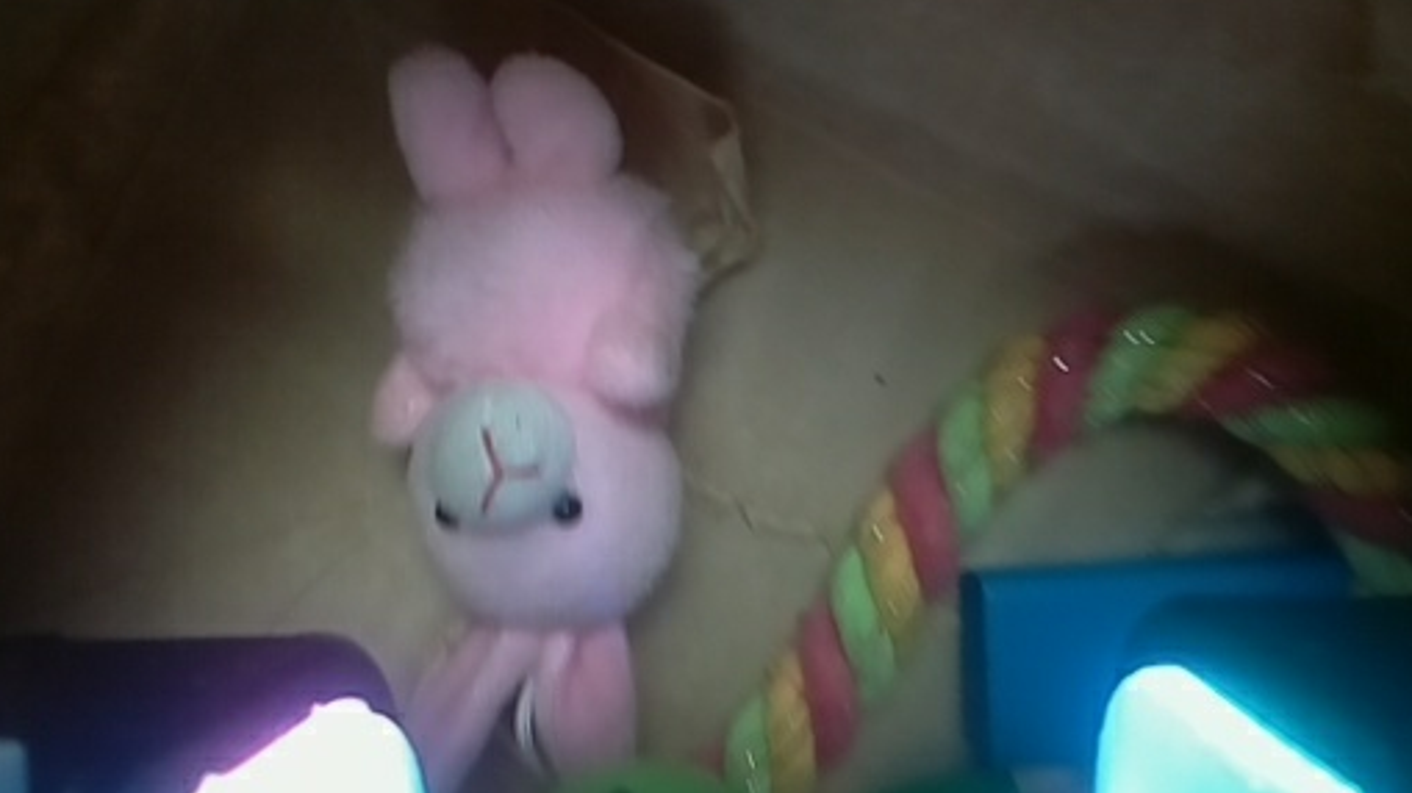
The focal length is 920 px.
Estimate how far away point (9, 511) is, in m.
0.142
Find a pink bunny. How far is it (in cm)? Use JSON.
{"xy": [536, 428], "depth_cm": 11.1}
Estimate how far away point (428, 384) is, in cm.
12.6
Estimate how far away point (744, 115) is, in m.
0.153
